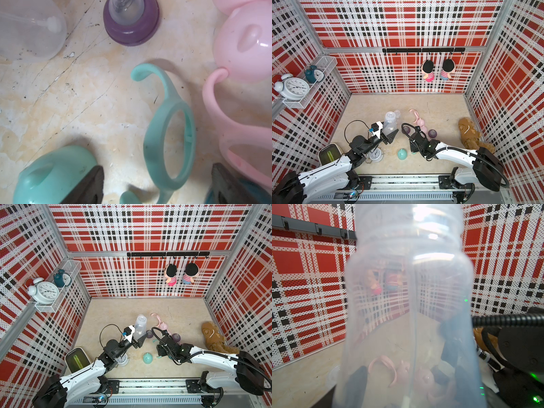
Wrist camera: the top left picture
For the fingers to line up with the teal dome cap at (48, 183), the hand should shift 0.088m left.
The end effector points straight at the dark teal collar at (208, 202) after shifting 0.048m right and 0.063m down.
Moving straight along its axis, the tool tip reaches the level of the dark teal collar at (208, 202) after 0.022m.
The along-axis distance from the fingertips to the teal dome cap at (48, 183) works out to 0.017m.
